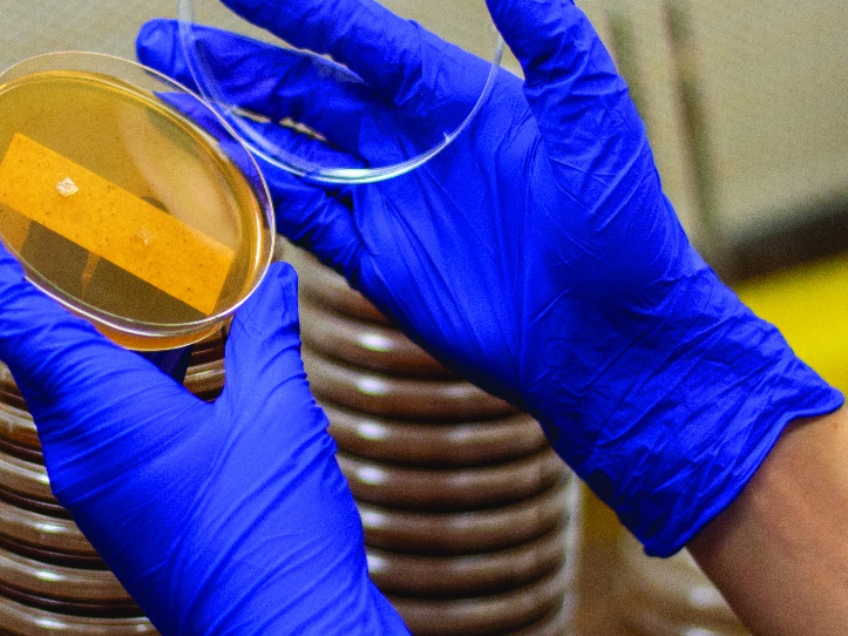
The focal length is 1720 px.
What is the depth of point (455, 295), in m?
0.495
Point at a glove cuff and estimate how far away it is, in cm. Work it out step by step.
Position in the image: (697, 418)
Edges: (621, 519), (768, 324)
Apparent span = sqrt((768 - 621)**2 + (519 - 324)**2) = 244 px
Actual span ~ 6.8 cm
Depth = focal length * actual span / apparent span = 1720 * 6.8 / 244 = 47.9 cm
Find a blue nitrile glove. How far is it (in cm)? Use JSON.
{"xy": [517, 231], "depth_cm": 49.4}
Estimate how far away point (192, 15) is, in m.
0.484
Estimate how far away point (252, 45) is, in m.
0.493
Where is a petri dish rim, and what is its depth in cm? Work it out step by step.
Position in the image: (68, 300)
Edges: (11, 67), (222, 322)
Apparent span = sqrt((222 - 11)**2 + (322 - 67)**2) = 331 px
Actual span ~ 8.4 cm
Depth = focal length * actual span / apparent span = 1720 * 8.4 / 331 = 43.6 cm
